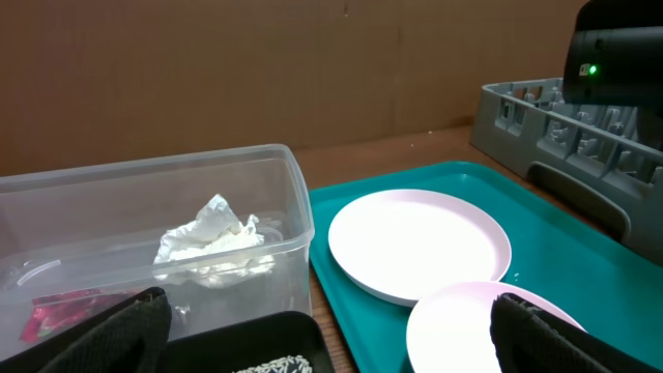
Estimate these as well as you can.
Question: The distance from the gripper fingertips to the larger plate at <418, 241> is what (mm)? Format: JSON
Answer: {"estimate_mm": 293}

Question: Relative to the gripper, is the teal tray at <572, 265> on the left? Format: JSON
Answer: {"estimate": false}

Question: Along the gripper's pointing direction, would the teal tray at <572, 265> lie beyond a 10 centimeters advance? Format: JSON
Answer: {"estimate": true}

